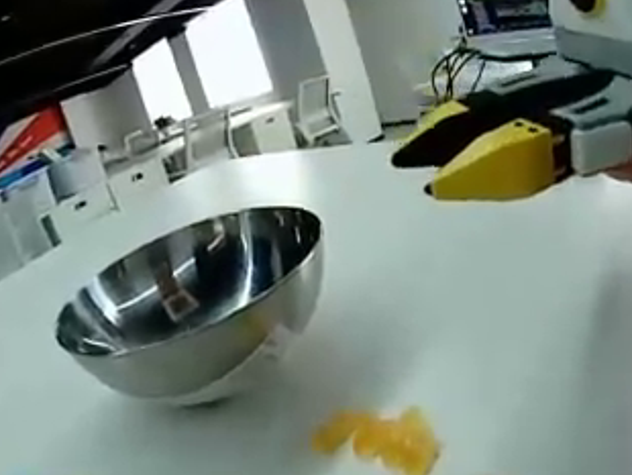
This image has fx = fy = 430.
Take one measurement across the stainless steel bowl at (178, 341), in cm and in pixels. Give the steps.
Actual size: about 14.6 cm
Edge pixels: (87, 369), (321, 252)
Apparent size = sqrt((321 - 87)^2 + (369 - 252)^2) = 262 px
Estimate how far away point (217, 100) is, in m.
5.42
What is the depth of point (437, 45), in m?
3.67
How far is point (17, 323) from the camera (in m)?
0.60
